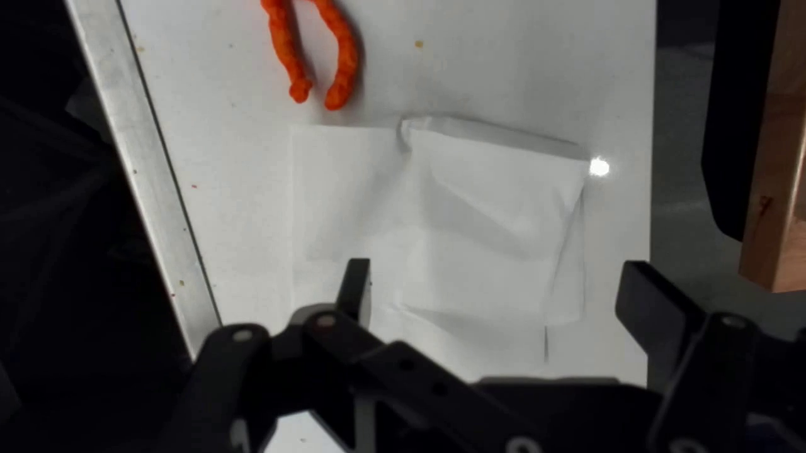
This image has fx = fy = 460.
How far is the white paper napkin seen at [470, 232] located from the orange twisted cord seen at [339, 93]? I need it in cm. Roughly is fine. Around 8 cm, point to point.
